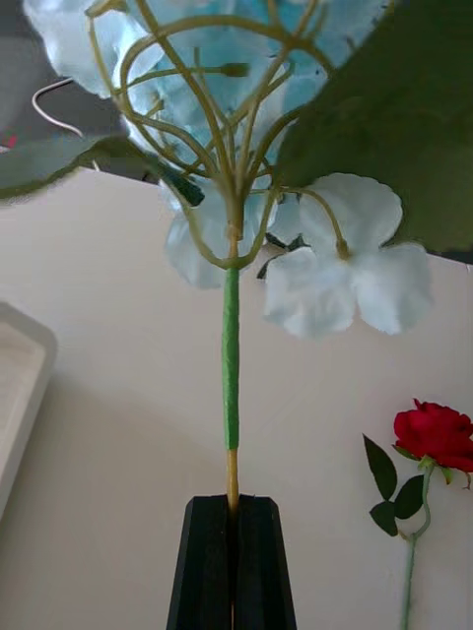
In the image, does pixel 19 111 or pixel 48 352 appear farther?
pixel 19 111

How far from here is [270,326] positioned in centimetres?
47.6

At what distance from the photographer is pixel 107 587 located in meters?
0.368

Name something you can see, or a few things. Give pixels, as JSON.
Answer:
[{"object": "blue flower", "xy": [296, 198]}]

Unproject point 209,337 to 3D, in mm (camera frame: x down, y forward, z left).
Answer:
(26, 462, 30)

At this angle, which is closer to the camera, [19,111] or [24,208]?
[24,208]

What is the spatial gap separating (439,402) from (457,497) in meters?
0.107

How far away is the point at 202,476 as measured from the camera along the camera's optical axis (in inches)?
16.17

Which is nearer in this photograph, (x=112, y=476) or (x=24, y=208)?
(x=112, y=476)

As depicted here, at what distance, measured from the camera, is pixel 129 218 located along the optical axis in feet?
1.642

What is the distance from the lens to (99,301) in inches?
18.09

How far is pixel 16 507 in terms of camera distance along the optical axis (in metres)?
0.380

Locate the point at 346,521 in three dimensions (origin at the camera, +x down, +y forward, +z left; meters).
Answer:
(0.223, 0.413, -0.121)

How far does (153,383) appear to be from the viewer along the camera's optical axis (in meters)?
0.437

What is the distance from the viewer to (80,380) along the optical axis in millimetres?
428

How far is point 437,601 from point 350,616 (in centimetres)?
9.5

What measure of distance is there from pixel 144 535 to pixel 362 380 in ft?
0.969

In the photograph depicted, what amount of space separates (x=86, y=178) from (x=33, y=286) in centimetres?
16.4
